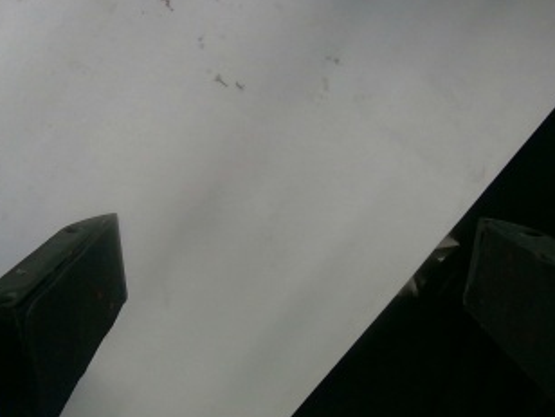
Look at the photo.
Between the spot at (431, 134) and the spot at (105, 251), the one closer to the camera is the spot at (105, 251).
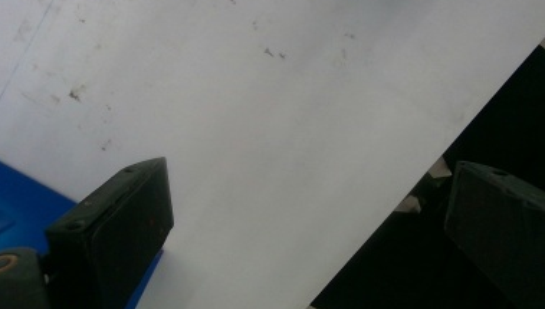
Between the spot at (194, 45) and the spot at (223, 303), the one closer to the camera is the spot at (194, 45).
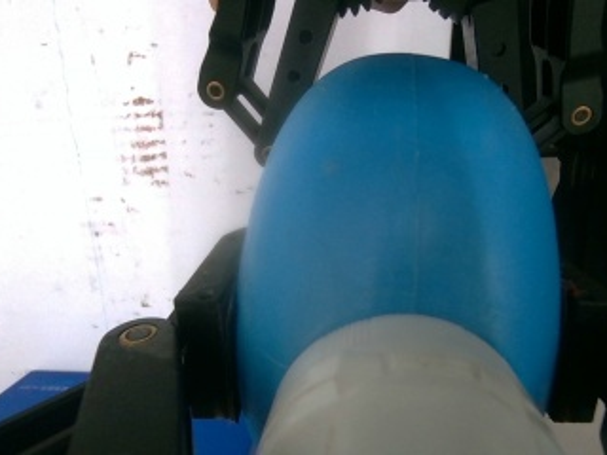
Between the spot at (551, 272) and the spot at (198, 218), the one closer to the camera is the spot at (551, 272).
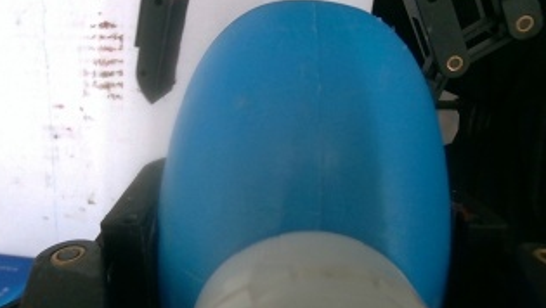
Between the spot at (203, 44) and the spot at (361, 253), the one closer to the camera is the spot at (361, 253).
